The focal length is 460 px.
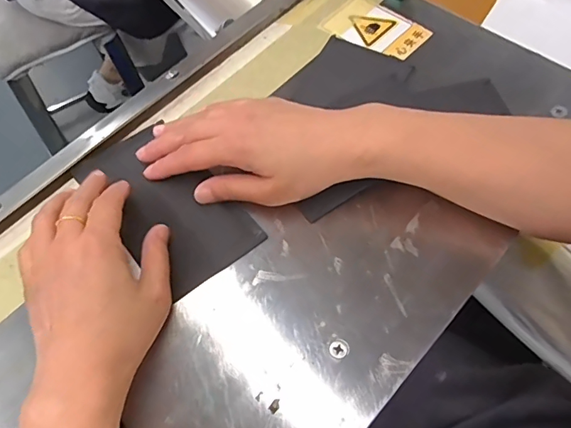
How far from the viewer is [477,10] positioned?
73.3 cm

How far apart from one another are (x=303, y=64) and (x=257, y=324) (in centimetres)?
23.8

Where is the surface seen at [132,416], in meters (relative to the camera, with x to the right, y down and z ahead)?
(-0.093, 0.123, 0.266)

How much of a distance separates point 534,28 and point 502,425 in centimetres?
52.7

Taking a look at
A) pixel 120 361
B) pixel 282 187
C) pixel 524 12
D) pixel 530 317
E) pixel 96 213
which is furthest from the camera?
pixel 524 12

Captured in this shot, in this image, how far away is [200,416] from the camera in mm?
269

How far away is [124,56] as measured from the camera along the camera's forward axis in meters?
1.212

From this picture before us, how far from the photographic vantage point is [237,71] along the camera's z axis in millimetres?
413

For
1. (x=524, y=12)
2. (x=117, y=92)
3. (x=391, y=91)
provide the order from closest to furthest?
1. (x=391, y=91)
2. (x=524, y=12)
3. (x=117, y=92)

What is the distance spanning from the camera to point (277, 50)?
1.414ft

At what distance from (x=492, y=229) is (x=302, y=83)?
0.195 meters

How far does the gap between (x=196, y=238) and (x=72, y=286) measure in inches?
3.91

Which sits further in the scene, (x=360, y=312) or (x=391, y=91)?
(x=391, y=91)

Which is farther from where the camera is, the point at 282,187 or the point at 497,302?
the point at 497,302

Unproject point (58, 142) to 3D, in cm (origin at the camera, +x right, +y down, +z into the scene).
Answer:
(-62.4, -19.4, 125.5)

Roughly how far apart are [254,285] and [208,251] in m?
0.042

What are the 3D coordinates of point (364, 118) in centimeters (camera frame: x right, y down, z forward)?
(5.2, -6.3, 31.7)

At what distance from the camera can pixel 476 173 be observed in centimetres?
30.6

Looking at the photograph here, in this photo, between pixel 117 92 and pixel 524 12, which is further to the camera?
pixel 117 92

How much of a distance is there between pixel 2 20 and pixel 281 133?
41.28 inches

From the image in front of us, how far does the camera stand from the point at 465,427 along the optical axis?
0.460 metres

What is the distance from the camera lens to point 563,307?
1.619 feet

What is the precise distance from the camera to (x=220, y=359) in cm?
28.6
